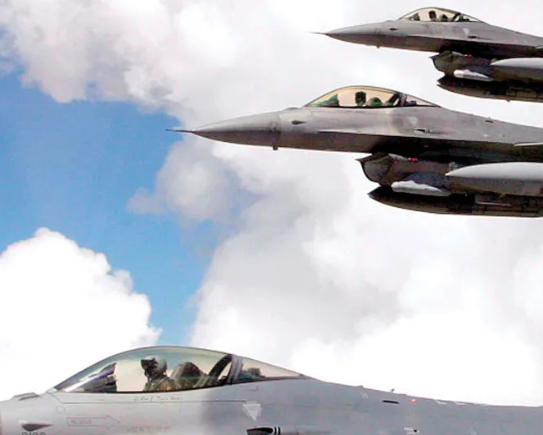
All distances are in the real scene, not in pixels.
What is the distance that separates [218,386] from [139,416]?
1430mm

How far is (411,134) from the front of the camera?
28.9m

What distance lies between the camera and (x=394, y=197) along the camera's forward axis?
29.3 meters

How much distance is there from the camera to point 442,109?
97.2 ft

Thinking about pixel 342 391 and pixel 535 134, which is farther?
pixel 535 134

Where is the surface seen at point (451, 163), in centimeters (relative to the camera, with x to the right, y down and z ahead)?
(446, -134, 2912)

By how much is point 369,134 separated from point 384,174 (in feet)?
3.57

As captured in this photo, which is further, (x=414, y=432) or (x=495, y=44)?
(x=495, y=44)

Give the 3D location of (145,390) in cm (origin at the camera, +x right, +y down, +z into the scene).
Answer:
(-192, 264, 1858)

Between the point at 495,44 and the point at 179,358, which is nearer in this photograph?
the point at 179,358

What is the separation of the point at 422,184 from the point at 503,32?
6457 millimetres

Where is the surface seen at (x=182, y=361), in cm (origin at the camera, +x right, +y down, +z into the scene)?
(-140, 226, 1902)

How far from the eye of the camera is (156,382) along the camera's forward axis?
18691 millimetres

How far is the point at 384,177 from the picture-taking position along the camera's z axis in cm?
2928

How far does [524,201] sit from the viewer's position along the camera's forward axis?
29.0m

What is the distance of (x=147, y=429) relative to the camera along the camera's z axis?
59.9 ft

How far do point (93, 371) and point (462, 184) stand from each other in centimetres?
1221

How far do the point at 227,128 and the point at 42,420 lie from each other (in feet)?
39.4

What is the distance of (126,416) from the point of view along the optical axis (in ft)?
59.7

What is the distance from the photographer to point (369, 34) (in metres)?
32.3

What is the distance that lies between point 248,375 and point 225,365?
45 centimetres
